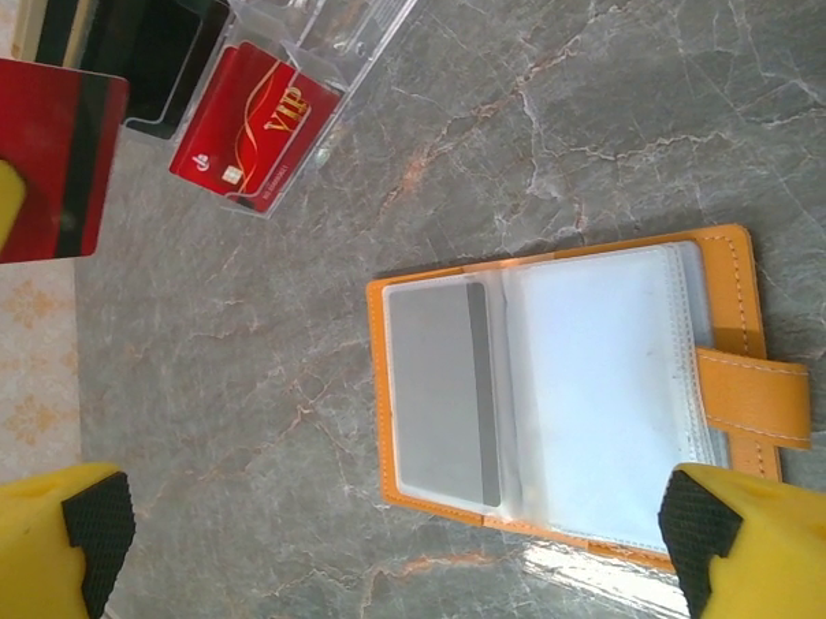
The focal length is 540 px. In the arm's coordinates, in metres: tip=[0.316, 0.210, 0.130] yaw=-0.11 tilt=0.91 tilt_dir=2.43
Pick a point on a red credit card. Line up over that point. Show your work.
Red credit card: at (43, 119)
Spot straight below the gripper: (636, 402)
Offset right in the picture ≈ -0.161 m
Offset up in the picture ≈ 0.097 m
Picture right, in the arm's axes = (cos(yaw), sin(yaw)) = (cos(-0.11), sin(-0.11)) = (0.994, -0.110)
Picture up, in the arm's axes = (-sin(yaw), cos(yaw)) = (0.110, 0.994)
Move = offset right × picture right + offset up × picture up = -0.161 × (0.994, -0.110) + 0.097 × (0.110, 0.994) = (-0.149, 0.114) m
Target = tip + move = (0.316, 0.210) + (-0.149, 0.114) = (0.167, 0.324) m
Length of the move = √((-0.149)² + 0.114²) = 0.188 m
Lined up before moving (within 0.02 m)? 0.188 ≥ 0.02, so no
